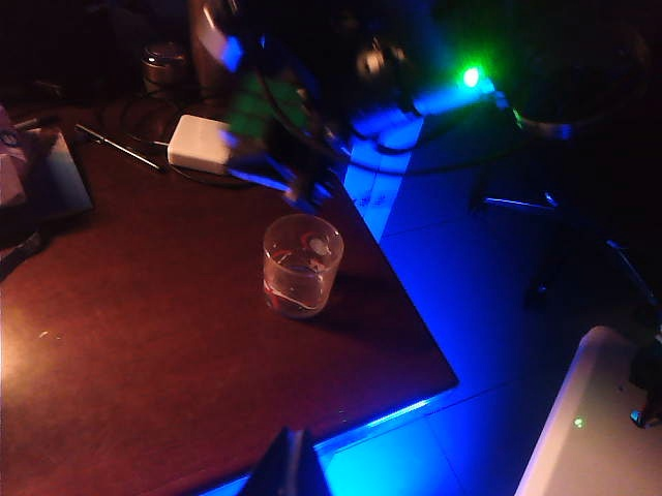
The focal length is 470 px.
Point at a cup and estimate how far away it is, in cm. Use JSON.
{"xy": [304, 247], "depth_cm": 49.7}
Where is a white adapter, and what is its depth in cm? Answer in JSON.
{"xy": [201, 144], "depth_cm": 61.9}
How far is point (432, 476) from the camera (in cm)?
120.4
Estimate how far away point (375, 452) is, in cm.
121.5
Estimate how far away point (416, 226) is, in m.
1.75
